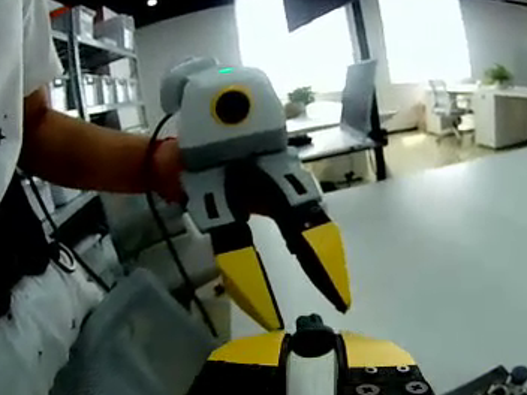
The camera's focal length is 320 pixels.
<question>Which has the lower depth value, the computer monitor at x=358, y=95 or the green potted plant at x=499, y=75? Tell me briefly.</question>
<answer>Going with the computer monitor.</answer>
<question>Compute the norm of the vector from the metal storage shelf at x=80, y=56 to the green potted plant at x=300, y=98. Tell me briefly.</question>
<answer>Roughly 2.281 m.</answer>
